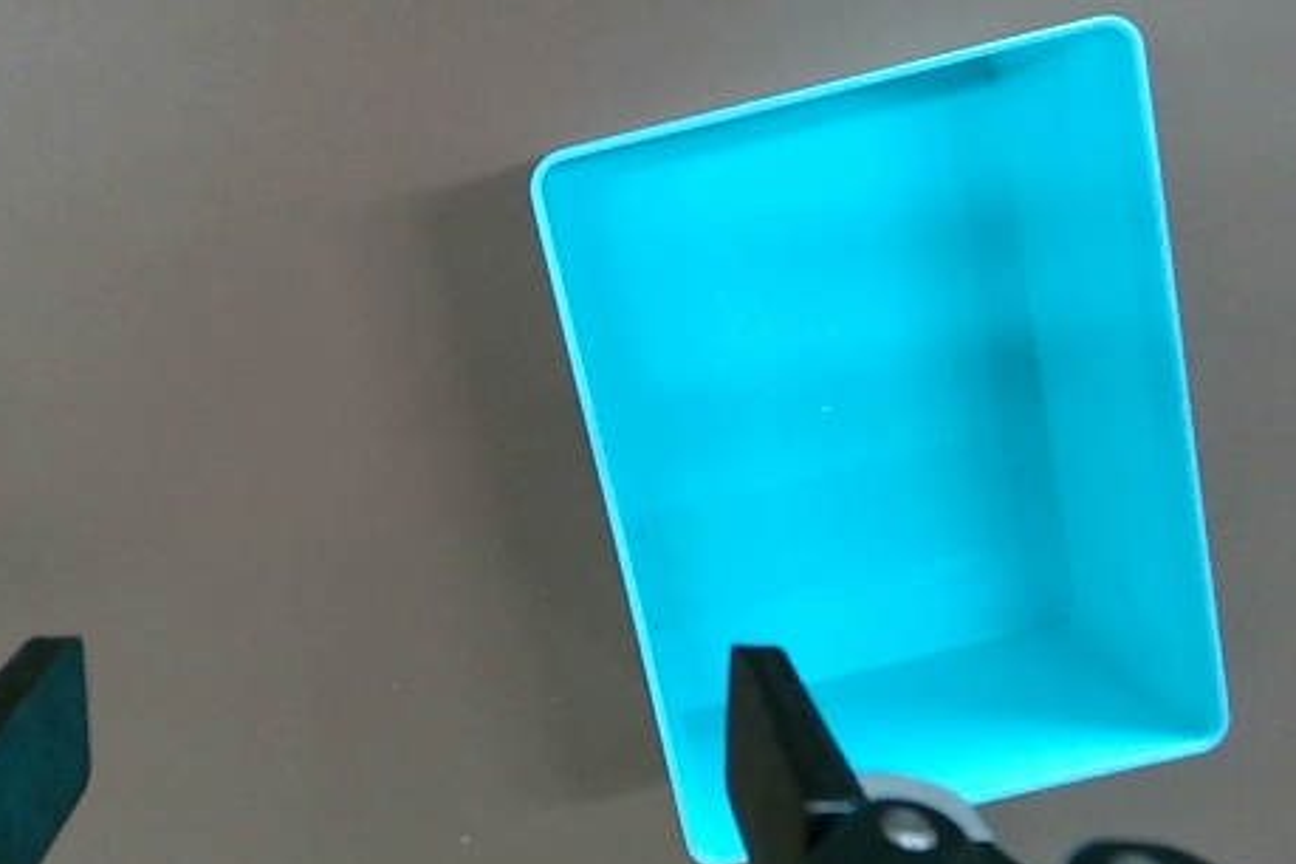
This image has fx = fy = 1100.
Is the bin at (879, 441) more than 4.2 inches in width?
Yep.

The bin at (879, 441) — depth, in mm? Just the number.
542

